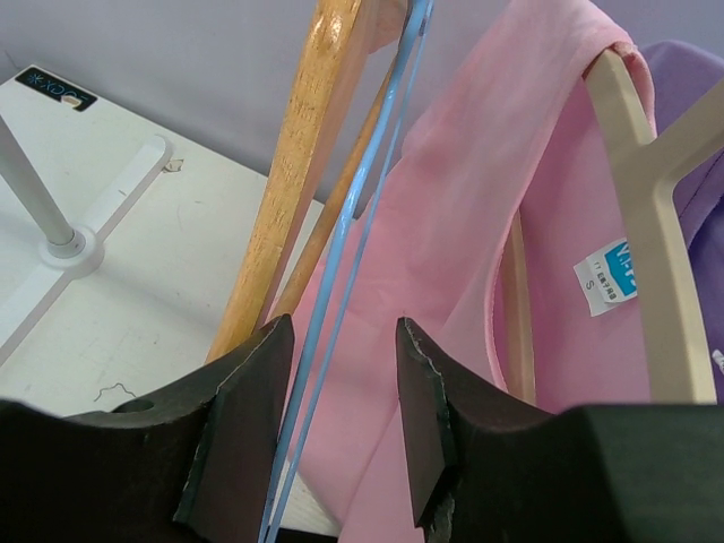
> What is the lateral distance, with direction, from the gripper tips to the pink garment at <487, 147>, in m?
I'd say 0.086 m to the right.
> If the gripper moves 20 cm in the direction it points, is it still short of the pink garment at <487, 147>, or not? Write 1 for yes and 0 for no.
0
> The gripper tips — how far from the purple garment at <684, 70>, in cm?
The fingertips are 26.0 cm from the purple garment at <684, 70>.
